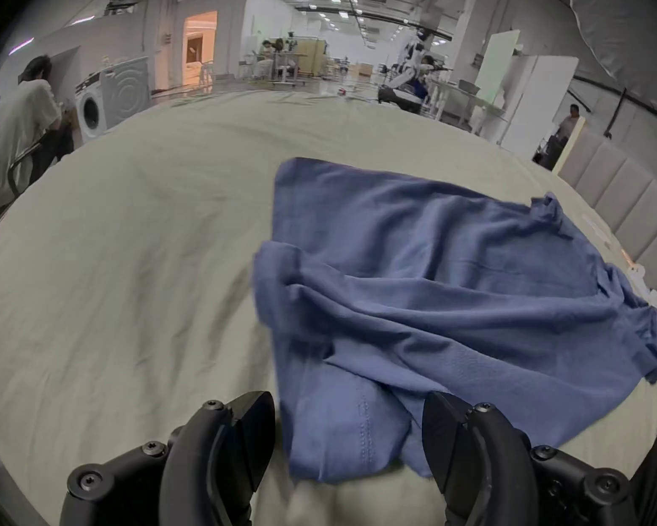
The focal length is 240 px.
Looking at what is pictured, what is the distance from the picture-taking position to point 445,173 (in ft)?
1.12

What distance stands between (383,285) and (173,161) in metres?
0.32

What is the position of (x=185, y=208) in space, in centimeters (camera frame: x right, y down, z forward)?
(-13.4, -5.3, 19.9)

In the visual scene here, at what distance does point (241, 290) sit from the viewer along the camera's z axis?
0.478 feet

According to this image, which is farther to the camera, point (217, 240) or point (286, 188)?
point (286, 188)

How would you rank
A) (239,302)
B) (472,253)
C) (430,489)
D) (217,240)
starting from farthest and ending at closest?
(472,253) > (217,240) > (239,302) > (430,489)

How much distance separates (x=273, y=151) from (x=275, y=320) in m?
0.25

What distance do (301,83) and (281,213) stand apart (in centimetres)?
576.5

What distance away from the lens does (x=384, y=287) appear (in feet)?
0.55

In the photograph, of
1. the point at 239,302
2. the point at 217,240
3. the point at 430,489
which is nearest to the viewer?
the point at 430,489

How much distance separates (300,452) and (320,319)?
7.8cm

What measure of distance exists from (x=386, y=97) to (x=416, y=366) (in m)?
4.04

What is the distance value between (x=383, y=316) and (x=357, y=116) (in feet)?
1.80

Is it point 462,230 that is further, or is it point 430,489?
point 462,230

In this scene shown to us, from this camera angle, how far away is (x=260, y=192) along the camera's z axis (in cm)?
22.3

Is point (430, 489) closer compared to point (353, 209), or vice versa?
point (430, 489)

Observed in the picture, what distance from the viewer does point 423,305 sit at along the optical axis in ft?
0.53

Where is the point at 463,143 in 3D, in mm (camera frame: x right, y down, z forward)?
(375, -353, 565)

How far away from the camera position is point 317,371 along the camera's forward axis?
0.426 ft

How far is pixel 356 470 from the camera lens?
89mm

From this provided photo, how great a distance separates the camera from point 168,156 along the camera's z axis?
28.6 cm

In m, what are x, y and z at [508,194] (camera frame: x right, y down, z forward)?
(0.334, -0.140, 0.359)

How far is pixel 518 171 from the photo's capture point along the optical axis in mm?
537
